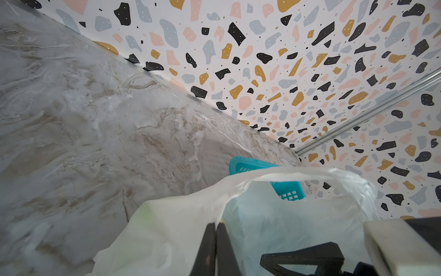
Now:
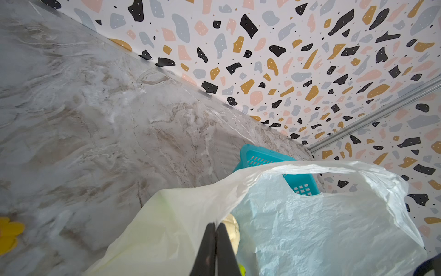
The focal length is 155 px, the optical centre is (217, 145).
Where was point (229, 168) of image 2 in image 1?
[218, 172]
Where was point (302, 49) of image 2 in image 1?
[287, 57]
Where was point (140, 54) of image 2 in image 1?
[127, 58]
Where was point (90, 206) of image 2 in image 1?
[70, 218]
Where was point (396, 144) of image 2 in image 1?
[374, 148]
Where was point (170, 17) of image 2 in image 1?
[158, 22]
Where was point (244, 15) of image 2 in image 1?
[232, 23]
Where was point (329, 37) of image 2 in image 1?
[312, 46]
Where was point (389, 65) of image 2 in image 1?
[367, 75]
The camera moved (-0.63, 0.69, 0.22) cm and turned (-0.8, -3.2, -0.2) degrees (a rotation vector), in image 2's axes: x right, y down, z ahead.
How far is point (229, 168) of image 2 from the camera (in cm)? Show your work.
Match in image 1: (218, 172)
Lens distortion: small
Without the rotation = (218, 172) rotated by (0.8, 3.2, 0.2) degrees = (227, 170)
Shift in x = 227 − 229 = -2 px, too small to triangulate
Estimated depth ≈ 40.3 cm
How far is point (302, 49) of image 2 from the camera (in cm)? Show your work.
Match in image 1: (287, 57)
Lens distortion: small, but non-square pixels can throw off triangulation
Estimated depth ≈ 44.3 cm
